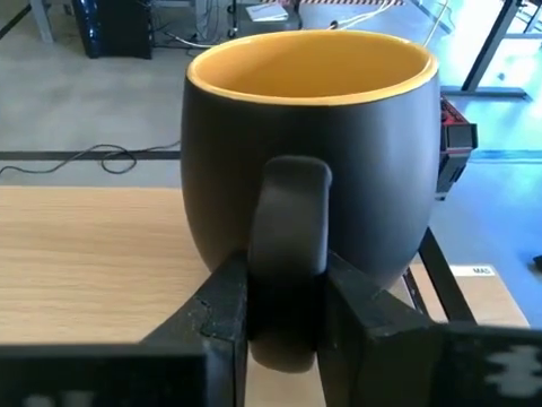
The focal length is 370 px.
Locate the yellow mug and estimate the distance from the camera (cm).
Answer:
(312,158), 10.3 cm

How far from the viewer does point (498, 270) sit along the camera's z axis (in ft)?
5.043

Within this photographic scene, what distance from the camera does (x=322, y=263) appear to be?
0.089 meters

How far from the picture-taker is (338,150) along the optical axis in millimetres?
104

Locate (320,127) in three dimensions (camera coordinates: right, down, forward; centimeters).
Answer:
(1.3, -2.1, 10.1)

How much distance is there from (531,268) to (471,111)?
1205 mm

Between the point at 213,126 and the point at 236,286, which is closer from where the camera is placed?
the point at 236,286

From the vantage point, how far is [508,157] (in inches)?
82.43

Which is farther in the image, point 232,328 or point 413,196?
point 413,196

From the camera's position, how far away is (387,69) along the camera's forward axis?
150 millimetres

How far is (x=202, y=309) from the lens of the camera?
0.068m

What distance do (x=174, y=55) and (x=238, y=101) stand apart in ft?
9.607

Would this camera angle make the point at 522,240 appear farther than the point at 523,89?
No

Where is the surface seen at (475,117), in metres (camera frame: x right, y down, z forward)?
(1.250, -0.531, 2.362)

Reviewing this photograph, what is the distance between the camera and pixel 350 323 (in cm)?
6.9

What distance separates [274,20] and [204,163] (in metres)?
3.240

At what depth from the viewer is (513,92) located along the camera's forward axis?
8.553ft

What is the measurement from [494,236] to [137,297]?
1809 mm
